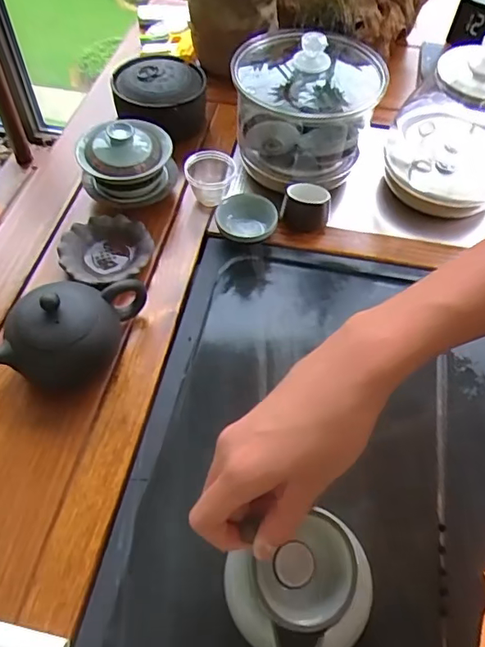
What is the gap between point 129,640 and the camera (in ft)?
1.16

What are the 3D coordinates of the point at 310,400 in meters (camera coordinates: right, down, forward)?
(0.037, 0.042, 0.284)

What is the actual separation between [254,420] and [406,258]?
1.088 ft

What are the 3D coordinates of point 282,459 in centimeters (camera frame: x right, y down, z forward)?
(2.1, 7.2, 27.4)

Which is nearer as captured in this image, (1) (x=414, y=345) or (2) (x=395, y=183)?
(1) (x=414, y=345)

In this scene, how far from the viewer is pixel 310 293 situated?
0.52 metres

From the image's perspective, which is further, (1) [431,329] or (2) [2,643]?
(2) [2,643]

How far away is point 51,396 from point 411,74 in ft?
2.31

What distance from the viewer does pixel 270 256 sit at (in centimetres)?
54.7

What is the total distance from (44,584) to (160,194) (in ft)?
1.24

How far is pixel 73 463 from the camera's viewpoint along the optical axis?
41.2 cm

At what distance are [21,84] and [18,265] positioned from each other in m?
0.98

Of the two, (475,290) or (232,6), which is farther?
(232,6)

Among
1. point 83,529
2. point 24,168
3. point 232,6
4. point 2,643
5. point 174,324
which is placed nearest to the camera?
point 2,643

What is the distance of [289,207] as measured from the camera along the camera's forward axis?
0.56 metres

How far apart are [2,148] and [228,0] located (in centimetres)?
102.7

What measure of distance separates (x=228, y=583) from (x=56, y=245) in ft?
1.16

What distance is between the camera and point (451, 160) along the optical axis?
565 millimetres

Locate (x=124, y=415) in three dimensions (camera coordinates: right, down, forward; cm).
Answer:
(-10.1, 7.8, 43.8)

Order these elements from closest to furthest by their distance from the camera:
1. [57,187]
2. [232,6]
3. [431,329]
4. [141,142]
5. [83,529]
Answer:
[431,329] < [83,529] < [141,142] < [232,6] < [57,187]

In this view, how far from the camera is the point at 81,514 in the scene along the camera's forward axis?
0.39 m

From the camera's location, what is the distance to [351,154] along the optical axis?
1.821 ft

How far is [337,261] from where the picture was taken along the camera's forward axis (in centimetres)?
55.0
